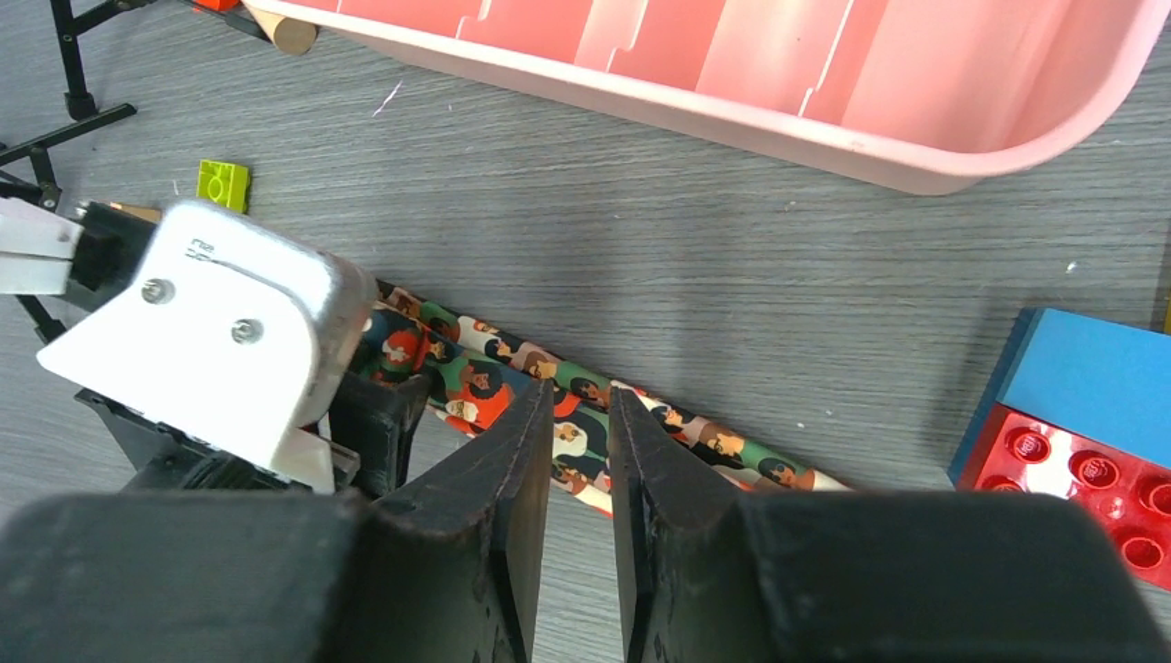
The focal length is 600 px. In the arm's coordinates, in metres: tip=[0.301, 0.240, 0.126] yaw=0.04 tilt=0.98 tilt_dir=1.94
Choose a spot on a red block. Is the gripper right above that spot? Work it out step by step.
Red block: at (1030, 456)
Going straight down, the gripper lands at: (700, 379)
Gap right in the image ~ 0.108 m
Gap up in the image ~ -0.017 m
Image right, in the arm's axes = (cos(yaw), sin(yaw)) = (cos(0.04), sin(0.04)) = (0.999, 0.040)
Image up, in the arm's axes = (-sin(yaw), cos(yaw)) = (-0.040, 0.999)
Move = gap right * image right + gap up * image up = 0.108 * (0.999, 0.040) + (-0.017) * (-0.040, 0.999) = (0.109, -0.013) m
Goal = tip + move = (0.301, 0.240) + (0.109, -0.013) = (0.410, 0.227) m
Distance to move = sqrt(0.109**2 + (-0.013)**2) = 0.110 m
Lined up (within 0.02 m)? 0.110 >= 0.02, so no
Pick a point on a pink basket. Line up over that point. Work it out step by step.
Pink basket: at (916, 95)
Going straight down, the gripper lands at: (700, 379)
Gap right in the image ~ 0.081 m
Gap up in the image ~ 0.105 m
Image right, in the arm's axes = (cos(yaw), sin(yaw)) = (cos(0.04), sin(0.04)) = (0.999, 0.040)
Image up, in the arm's axes = (-sin(yaw), cos(yaw)) = (-0.040, 0.999)
Move = gap right * image right + gap up * image up = 0.081 * (0.999, 0.040) + 0.105 * (-0.040, 0.999) = (0.077, 0.108) m
Goal = tip + move = (0.301, 0.240) + (0.077, 0.108) = (0.378, 0.348) m
Distance to move = sqrt(0.077**2 + 0.108**2) = 0.133 m
Already lined up (within 0.02 m)? 0.133 >= 0.02, so no
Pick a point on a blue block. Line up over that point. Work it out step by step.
Blue block: at (1083, 379)
Going straight down, the gripper lands at: (700, 379)
Gap right in the image ~ 0.120 m
Gap up in the image ~ 0.005 m
Image right, in the arm's axes = (cos(yaw), sin(yaw)) = (cos(0.04), sin(0.04)) = (0.999, 0.040)
Image up, in the arm's axes = (-sin(yaw), cos(yaw)) = (-0.040, 0.999)
Move = gap right * image right + gap up * image up = 0.120 * (0.999, 0.040) + 0.005 * (-0.040, 0.999) = (0.120, 0.010) m
Goal = tip + move = (0.301, 0.240) + (0.120, 0.010) = (0.421, 0.250) m
Distance to move = sqrt(0.120**2 + 0.010**2) = 0.120 m
Already lined up (within 0.02 m)? 0.120 >= 0.02, so no
